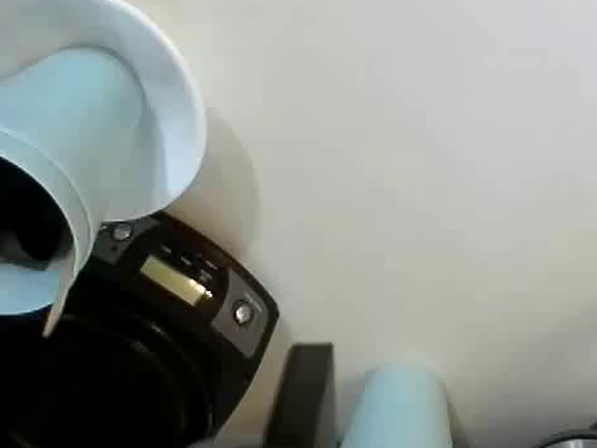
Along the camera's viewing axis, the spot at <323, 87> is 0.510 metres out.
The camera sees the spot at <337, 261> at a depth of 0.567 metres.
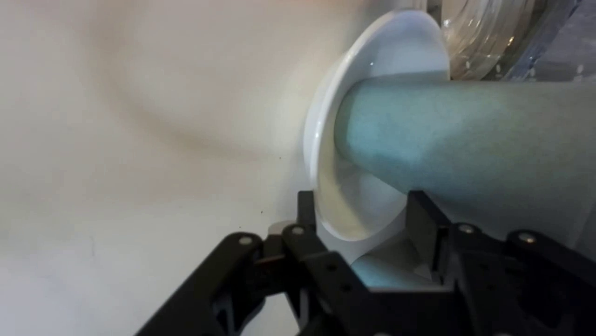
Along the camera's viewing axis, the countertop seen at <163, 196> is 0.148 metres out.
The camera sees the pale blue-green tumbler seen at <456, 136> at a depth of 0.149 metres.
